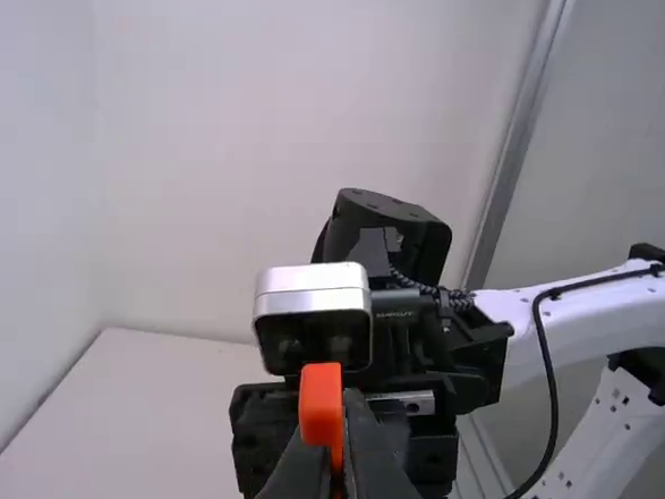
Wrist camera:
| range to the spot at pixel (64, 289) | 810 mm |
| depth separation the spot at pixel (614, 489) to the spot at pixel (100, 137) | 416 mm |
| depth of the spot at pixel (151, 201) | 893 mm |
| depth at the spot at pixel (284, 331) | 160 mm |
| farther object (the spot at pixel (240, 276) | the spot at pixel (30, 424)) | The spot at pixel (240, 276) |
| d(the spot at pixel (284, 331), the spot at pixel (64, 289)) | 808 mm |
